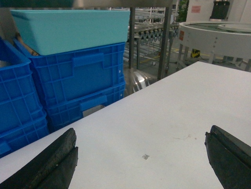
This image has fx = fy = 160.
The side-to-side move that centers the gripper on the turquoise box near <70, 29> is 6.5 in left.
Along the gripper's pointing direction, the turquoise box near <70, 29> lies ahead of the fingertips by 15.3 in.
